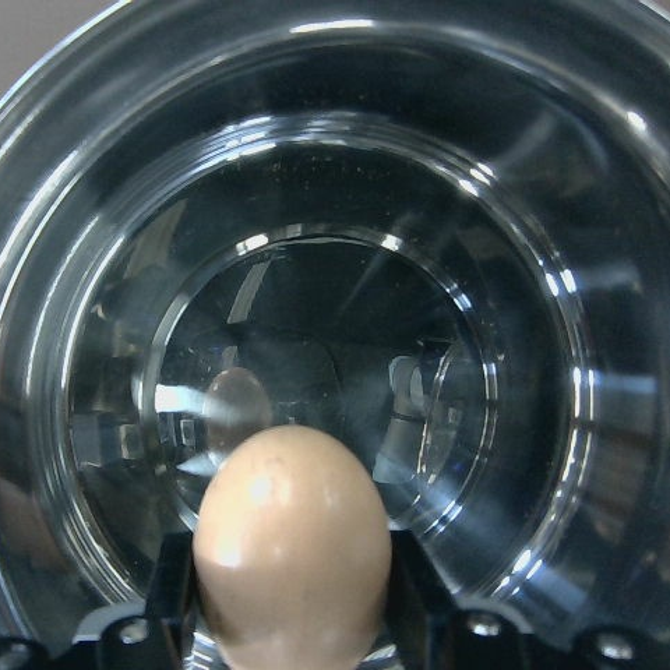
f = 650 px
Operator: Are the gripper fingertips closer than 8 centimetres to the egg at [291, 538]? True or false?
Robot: True.
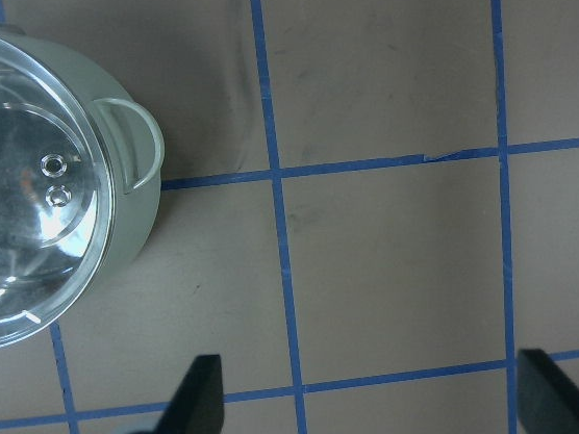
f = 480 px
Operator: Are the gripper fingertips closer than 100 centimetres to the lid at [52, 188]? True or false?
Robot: True.
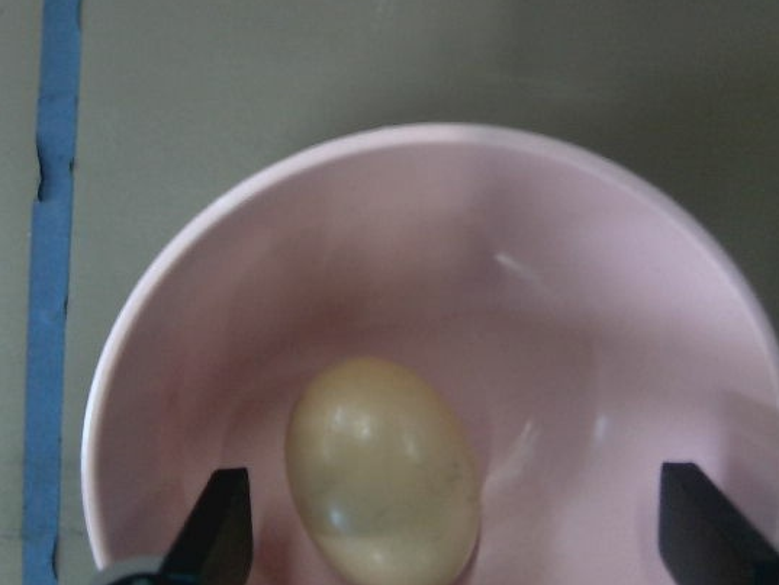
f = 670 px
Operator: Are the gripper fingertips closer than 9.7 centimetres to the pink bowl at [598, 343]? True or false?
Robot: True.
